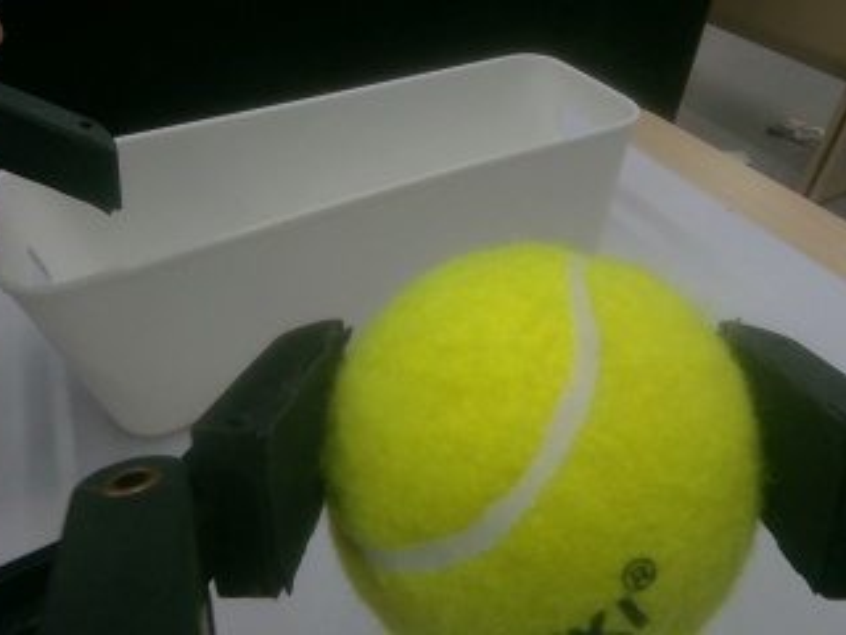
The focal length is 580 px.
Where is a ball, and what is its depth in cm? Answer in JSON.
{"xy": [540, 437], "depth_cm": 6.6}
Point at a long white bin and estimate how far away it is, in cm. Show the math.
Position in the image: (315, 226)
Endpoints: (32, 320), (630, 133)
Size in pixels = √((630 - 32)² + (320 - 133)²) = 627 px
Actual size ≈ 25.8 cm
Depth = focal length · actual size / size in pixels = 580 · 25.8 / 627 = 23.9 cm
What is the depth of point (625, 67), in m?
1.39
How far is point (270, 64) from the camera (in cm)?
120.6
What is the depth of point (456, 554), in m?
0.07
